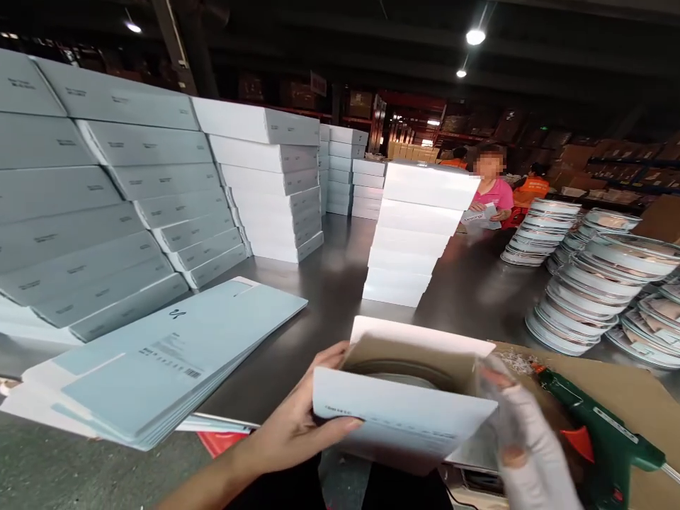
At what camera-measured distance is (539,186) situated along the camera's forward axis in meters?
2.51

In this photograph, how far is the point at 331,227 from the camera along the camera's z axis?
3.995ft

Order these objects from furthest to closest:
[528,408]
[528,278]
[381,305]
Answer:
[528,278] → [381,305] → [528,408]

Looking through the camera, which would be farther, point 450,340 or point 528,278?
point 528,278

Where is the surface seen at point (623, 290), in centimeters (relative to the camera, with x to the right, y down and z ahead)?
(48.2, 8.2, 28.2)

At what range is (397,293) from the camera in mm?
505

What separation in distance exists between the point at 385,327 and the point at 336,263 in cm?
116.0

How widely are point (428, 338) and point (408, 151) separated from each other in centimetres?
410.0

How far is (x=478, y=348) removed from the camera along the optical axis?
0.18 metres

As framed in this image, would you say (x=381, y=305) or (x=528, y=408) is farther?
(x=381, y=305)

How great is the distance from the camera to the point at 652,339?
1.099 feet

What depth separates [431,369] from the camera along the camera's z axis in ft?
0.77

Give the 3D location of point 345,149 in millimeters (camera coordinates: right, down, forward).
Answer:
(27, -563, 938)

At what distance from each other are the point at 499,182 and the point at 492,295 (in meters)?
0.92

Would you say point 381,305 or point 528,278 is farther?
point 528,278

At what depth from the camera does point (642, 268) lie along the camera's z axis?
254 mm

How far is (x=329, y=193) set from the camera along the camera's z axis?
1.08 meters

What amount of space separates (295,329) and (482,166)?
54.52 inches

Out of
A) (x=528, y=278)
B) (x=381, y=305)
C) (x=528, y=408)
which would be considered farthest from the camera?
(x=528, y=278)

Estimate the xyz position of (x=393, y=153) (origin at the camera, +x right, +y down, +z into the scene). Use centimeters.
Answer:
(87.3, -217.8, 358.0)

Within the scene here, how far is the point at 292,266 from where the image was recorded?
75.6cm

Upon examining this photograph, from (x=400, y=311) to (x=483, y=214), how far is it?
3.227 feet

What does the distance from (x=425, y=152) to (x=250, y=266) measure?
3817 millimetres
